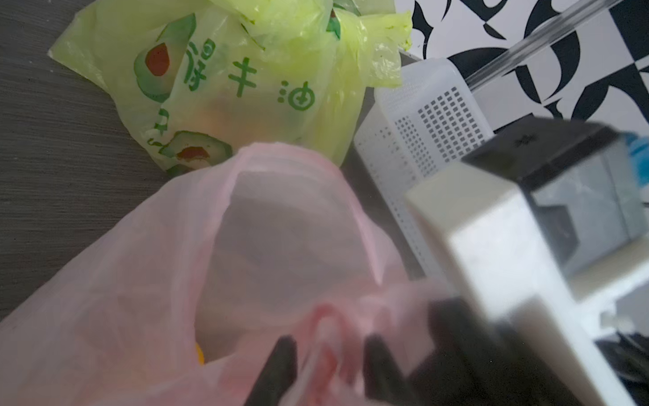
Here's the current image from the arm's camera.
closest between the spot at x=152, y=104 and the spot at x=16, y=202: spot at x=152, y=104
sensor-to-spot at x=582, y=72 distance (cm): 64.8
the spot at x=613, y=236 observed depth (cm): 6.7
the spot at x=289, y=75 camera range (cm): 17.9
the spot at x=537, y=234 range from camera (cm): 6.5
distance camera to the spot at x=137, y=137 (cm): 21.3
